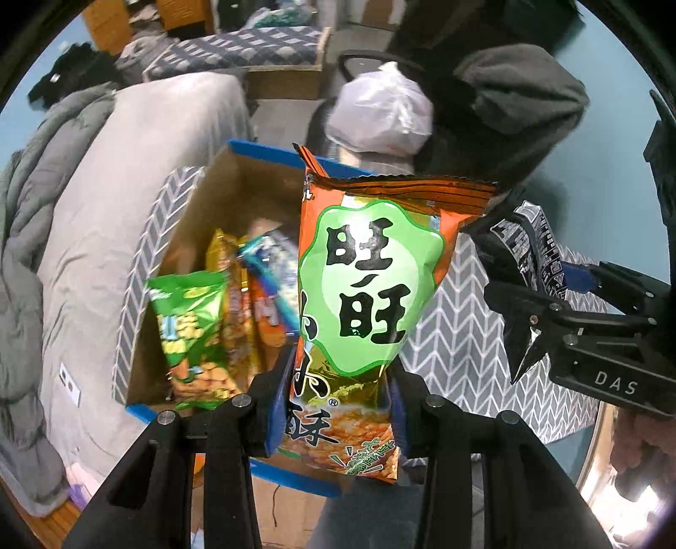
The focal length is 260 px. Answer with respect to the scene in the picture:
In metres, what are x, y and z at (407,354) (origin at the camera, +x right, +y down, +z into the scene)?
(0.092, 0.090, 0.319)

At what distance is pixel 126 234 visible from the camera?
0.571 meters

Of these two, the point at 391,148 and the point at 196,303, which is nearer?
the point at 196,303

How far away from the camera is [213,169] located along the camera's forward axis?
235 millimetres

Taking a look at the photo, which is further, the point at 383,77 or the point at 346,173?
the point at 383,77

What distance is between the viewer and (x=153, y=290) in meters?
0.193

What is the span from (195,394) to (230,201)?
0.230 meters

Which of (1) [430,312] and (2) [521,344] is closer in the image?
(2) [521,344]

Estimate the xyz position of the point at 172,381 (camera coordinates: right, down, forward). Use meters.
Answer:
(-0.142, 0.084, 0.181)

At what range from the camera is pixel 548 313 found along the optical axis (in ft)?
0.332

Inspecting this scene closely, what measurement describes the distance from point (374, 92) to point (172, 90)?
2.918ft

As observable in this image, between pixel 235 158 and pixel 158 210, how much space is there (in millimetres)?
179

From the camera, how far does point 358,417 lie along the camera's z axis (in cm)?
9.3

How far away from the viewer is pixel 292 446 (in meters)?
0.101

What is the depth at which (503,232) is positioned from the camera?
11.5 cm

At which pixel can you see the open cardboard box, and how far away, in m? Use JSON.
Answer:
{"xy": [236, 186], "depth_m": 0.298}

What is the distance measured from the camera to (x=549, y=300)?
4.05 inches

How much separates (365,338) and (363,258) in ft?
0.087
